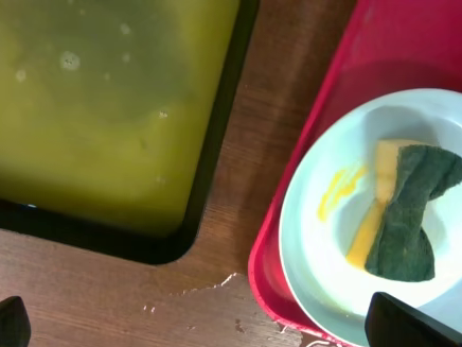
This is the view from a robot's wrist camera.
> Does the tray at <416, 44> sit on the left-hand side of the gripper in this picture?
no
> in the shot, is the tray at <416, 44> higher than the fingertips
yes
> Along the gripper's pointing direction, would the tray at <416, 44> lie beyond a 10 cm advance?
yes
